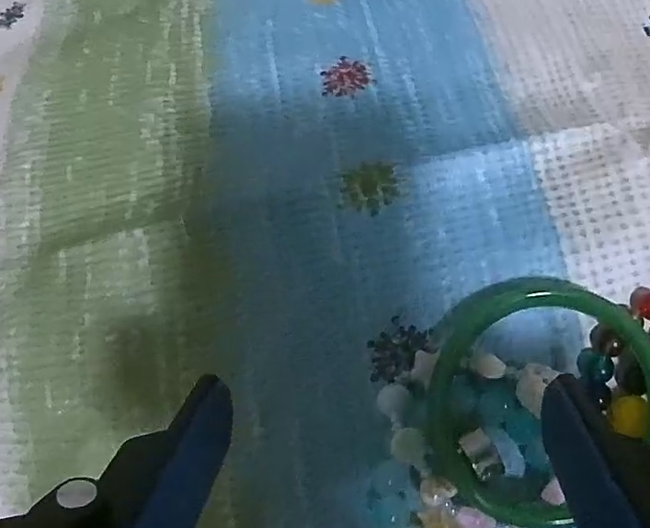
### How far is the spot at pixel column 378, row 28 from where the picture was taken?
The spot at pixel column 378, row 28 sits about 225 millimetres away.

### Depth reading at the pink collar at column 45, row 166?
The camera can't see the pink collar from here.

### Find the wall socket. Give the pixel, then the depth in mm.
I don't see a wall socket.

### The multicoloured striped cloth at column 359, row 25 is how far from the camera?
About 227 millimetres.

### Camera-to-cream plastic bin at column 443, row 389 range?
I can't see the cream plastic bin here.

